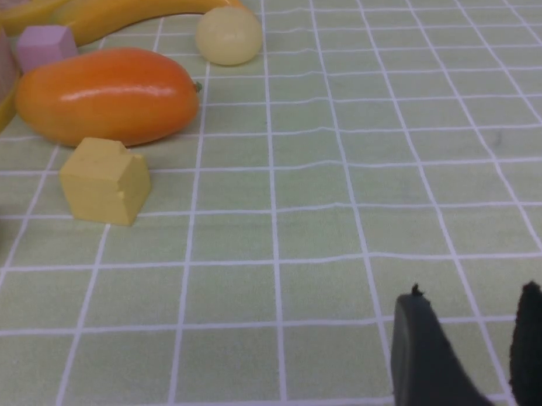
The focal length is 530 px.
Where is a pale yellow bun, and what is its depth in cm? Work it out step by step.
Pixel: (229, 35)
Edge pixels: (195, 35), (262, 35)
Size in pixels = 262 − 195 = 67 px
Physical size ≈ 5.5 cm
Depth = focal length × physical size / size in pixels = 530 × 5.5 / 67 = 43.5 cm
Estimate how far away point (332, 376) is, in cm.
23.6
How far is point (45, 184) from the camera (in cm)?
33.8
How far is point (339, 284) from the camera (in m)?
0.27
